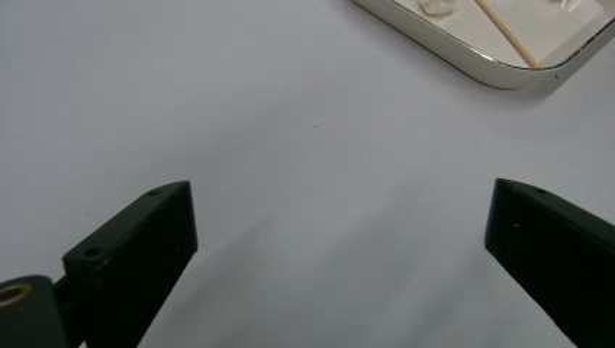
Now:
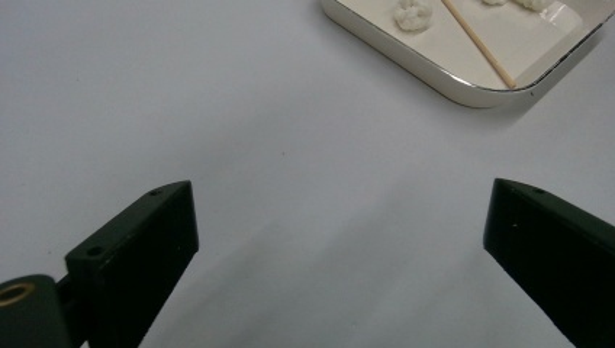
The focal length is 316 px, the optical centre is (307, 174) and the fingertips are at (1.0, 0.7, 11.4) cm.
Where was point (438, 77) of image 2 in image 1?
[464, 55]
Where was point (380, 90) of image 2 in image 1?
[406, 69]
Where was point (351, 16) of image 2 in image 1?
out of view
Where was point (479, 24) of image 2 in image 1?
[501, 11]
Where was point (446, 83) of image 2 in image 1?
[471, 61]
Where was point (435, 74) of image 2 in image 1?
[461, 52]
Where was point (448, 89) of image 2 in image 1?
[474, 68]
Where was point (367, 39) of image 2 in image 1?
[394, 21]
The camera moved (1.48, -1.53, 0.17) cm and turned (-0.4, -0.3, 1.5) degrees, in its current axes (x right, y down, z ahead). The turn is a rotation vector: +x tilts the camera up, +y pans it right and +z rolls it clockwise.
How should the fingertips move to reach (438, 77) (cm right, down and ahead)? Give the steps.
Same point in image 1: (464, 55)
Lens distortion: small
Without the rotation = (464, 55) rotated by (0.4, 0.3, -1.5) degrees = (463, 48)
Shift in y = 48 - 77 = -29 px
Pixels from centre = 48 - 174 = -126 px
Depth = (focal length * move down - pixels from centre * move ahead) / shift = (316 * (-1.53) - (-126) * 0.17) / (-29) = (-483.48 - (-21.42)) / (-29) = -462.06 / (-29) = 15.9 cm
Right of the camera = (x - centre x) * depth / focal length = (438 - 307) * 15.9 / 316 = 6.6 cm
Down from the camera = (y - centre y) * depth / focal length = (77 - 174) * 15.9 / 316 = -4.9 cm
From the fingertips = (right, down, depth) - fingertips = (6.6, -4.9, 15.9) - (1.0, 0.7, 11.4) = (5.6, -5.6, 4.5) cm
Would closing now pinch that exact spot? no
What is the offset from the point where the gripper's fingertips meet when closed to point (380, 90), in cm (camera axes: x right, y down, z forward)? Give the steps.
Same point in image 1: (406, 69)
Lens distortion: small
Without the rotation = (406, 69) rotated by (0.4, 0.3, -1.5) degrees = (405, 64)
Shift in y = 64 - 90 = -26 px
Pixels from centre = 64 - 174 = -110 px
Depth = (focal length * move down - pixels from centre * move ahead) / shift = (316 * (-1.53) - (-110) * 0.17) / (-26) = (-483.48 - (-18.7)) / (-26) = -464.78 / (-26) = 17.9 cm
Right of the camera = (x - centre x) * depth / focal length = (380 - 307) * 17.9 / 316 = 4.1 cm
Down from the camera = (y - centre y) * depth / focal length = (90 - 174) * 17.9 / 316 = -4.8 cm
From the fingertips = (right, down, depth) - fingertips = (4.1, -4.8, 17.9) - (1.0, 0.7, 11.4) = (3.1, -5.5, 6.5) cm
Would closing now pinch that exact spot? no
